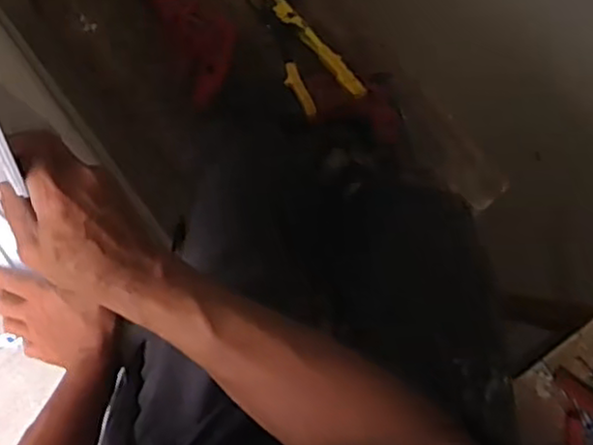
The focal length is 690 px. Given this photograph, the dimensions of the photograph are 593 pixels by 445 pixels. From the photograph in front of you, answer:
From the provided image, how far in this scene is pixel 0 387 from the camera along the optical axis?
1.864 meters

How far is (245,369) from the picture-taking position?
18.45 inches

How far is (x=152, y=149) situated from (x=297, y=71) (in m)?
0.295

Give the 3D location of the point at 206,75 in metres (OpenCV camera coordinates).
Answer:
(-0.152, -0.247, 1.148)

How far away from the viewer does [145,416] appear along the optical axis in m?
0.541

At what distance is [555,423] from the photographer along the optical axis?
48.81 inches

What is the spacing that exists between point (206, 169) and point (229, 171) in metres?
0.041

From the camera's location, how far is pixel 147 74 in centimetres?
115.3

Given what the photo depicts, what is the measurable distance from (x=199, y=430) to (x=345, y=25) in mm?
876

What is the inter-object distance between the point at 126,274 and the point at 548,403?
0.968 m

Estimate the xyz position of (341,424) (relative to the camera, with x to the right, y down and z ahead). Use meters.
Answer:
(0.027, 0.127, 0.458)

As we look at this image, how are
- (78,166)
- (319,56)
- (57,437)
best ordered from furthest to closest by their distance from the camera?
1. (319,56)
2. (57,437)
3. (78,166)

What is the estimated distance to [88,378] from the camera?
549mm

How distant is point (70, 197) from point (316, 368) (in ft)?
0.642

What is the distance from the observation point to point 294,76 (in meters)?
1.123

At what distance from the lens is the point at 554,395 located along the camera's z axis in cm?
124.0

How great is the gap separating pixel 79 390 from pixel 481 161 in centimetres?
88.7

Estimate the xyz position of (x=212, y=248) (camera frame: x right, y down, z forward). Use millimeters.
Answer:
(-146, 44, 1195)

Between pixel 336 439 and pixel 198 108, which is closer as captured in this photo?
pixel 336 439

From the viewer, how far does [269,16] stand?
1163mm

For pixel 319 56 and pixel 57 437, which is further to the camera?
pixel 319 56

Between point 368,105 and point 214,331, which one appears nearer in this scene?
point 214,331

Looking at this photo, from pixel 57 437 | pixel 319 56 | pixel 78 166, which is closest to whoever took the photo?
pixel 78 166
